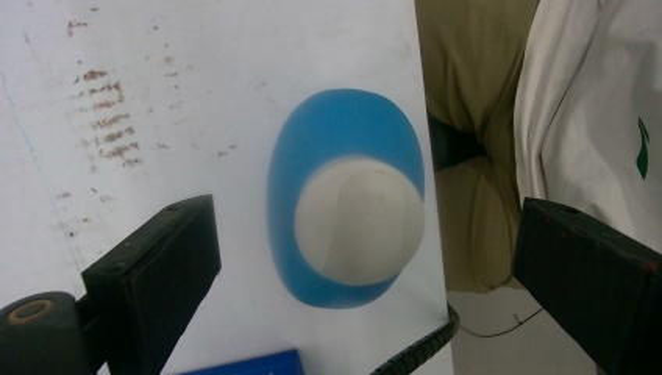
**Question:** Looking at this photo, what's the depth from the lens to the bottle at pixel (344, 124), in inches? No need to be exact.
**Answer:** About 4 inches.

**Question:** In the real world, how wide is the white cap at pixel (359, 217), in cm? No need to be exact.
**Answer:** About 3 centimetres.

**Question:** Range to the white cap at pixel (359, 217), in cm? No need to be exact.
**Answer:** About 8 centimetres.

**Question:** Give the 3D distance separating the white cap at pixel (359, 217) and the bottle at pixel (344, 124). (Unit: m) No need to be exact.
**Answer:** About 0.04 metres.

